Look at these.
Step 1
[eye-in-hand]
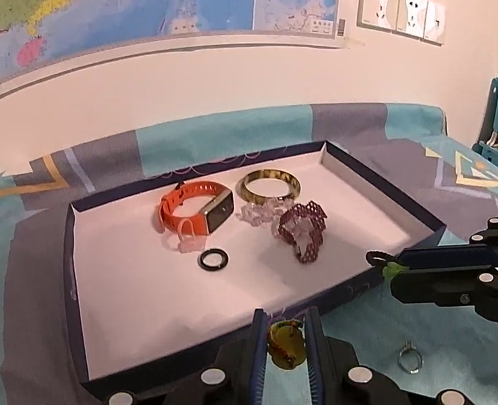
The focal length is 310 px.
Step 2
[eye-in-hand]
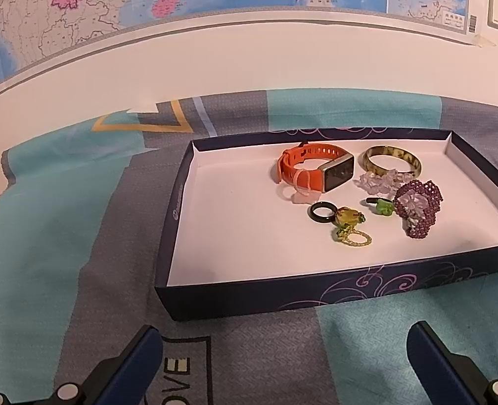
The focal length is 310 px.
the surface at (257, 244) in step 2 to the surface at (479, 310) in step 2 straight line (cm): 16.2
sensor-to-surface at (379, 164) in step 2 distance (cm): 29.1
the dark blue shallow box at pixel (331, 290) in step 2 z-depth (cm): 15.8
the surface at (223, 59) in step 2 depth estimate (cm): 36.0
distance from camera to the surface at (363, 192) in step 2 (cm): 25.5
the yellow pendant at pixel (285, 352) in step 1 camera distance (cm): 11.3
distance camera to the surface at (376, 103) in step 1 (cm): 50.1
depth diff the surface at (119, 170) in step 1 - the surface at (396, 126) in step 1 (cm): -17.0
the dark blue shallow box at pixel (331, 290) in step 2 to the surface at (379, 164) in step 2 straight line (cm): 18.3
